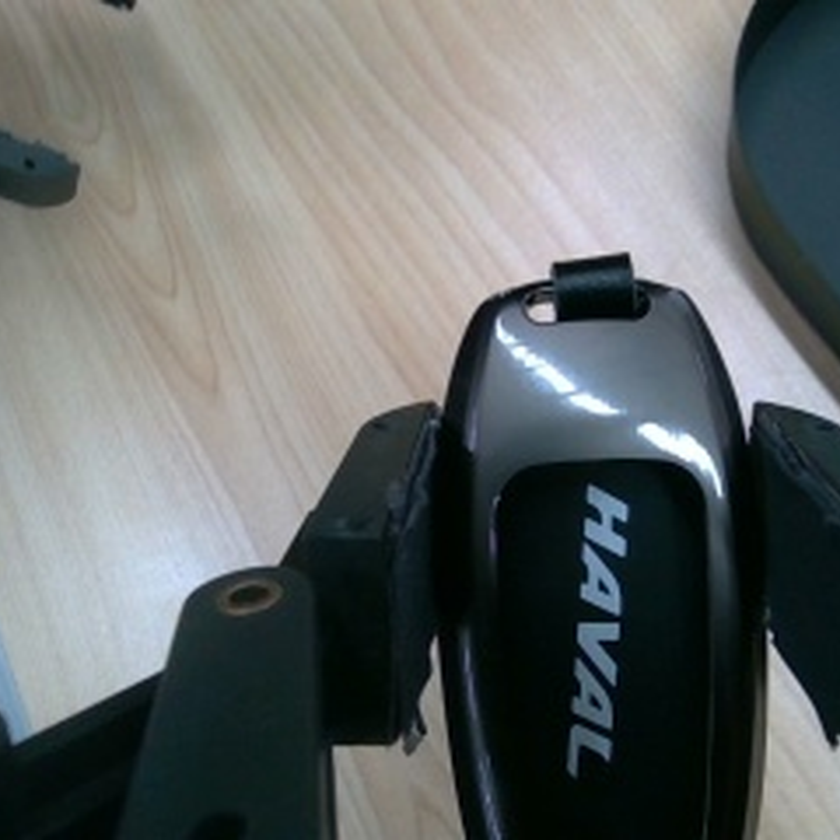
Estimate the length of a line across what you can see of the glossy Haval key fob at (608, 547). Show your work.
True size ≈ 3.5 cm
Endpoints: (442, 552), (736, 544)
Apparent size = √((736 − 442)² + (552 − 544)²) = 294 px
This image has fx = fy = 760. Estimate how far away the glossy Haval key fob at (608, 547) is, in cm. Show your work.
Depth = focal length × true size / apparent size = 760 × 3.5 / 294 = 9.0 cm
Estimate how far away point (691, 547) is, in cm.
8.7
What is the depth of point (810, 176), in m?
0.23
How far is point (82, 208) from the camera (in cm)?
27.6
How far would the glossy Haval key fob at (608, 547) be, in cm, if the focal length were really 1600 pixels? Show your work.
Depth = focal length × true size / apparent size = 1600 × 3.5 / 294 = 19.0 cm
